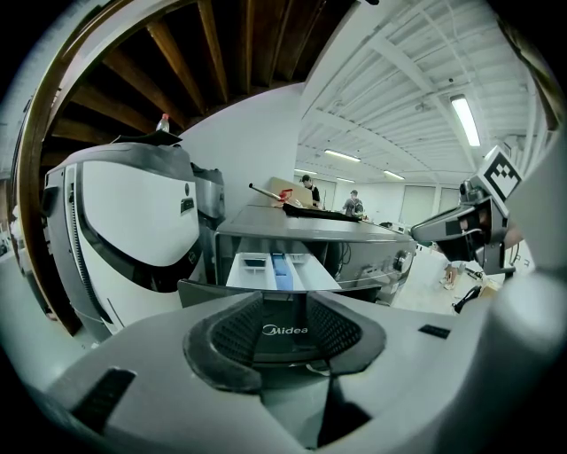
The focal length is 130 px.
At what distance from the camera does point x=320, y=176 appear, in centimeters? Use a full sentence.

The camera is separated from point x=320, y=176 by 469.5 cm.

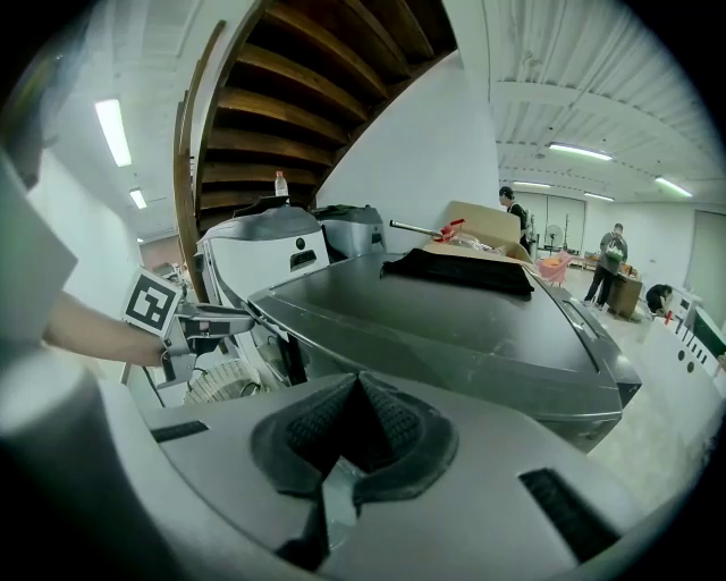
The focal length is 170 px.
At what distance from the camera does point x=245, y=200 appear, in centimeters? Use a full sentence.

The camera is separated from point x=245, y=200 by 131.5 cm.

